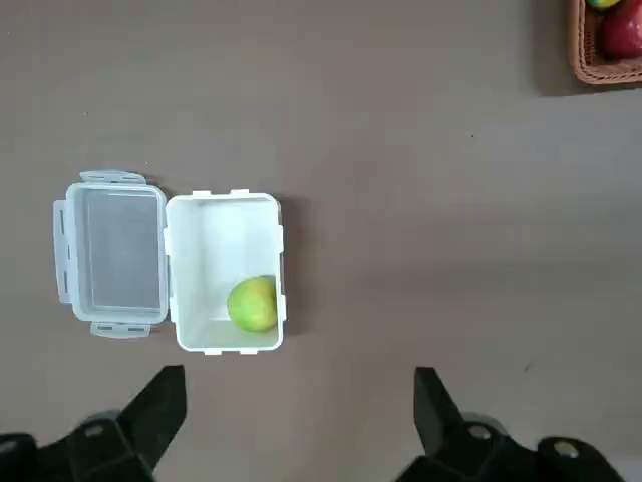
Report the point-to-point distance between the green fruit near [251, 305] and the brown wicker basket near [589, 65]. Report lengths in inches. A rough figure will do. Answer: 24
